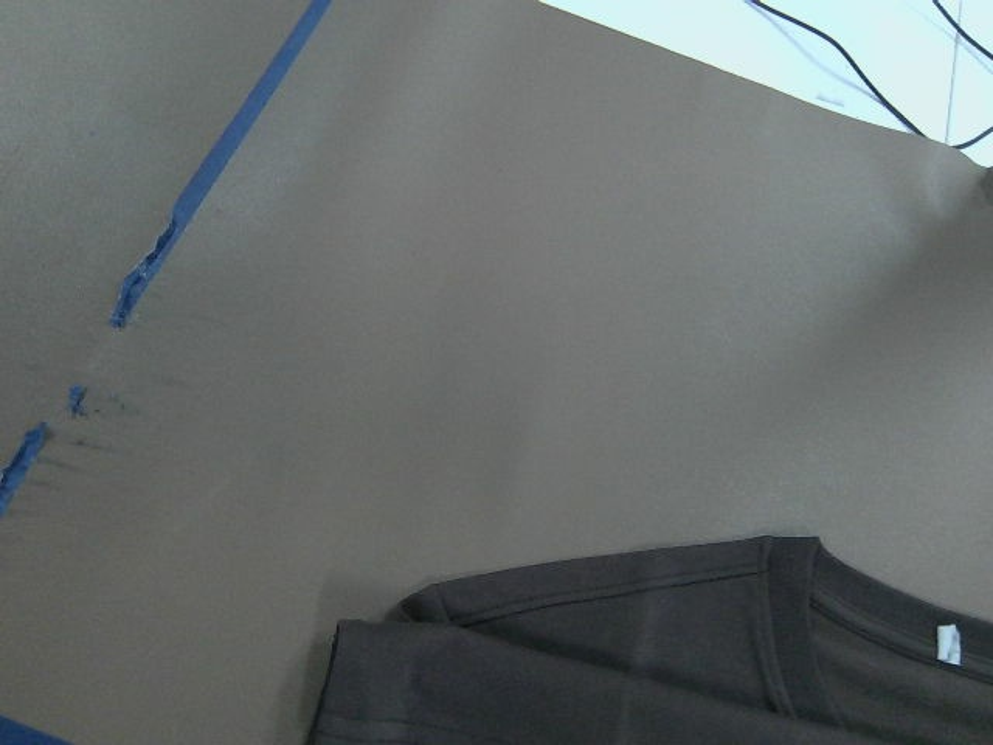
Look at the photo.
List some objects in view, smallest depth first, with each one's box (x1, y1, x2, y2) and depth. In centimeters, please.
blue tape: [0, 422, 47, 517], 26.8 cm
dark gray t-shirt: [315, 537, 993, 745], 27.9 cm
blue tape: [68, 385, 87, 418], 28.3 cm
blue tape: [110, 0, 332, 327], 32.1 cm

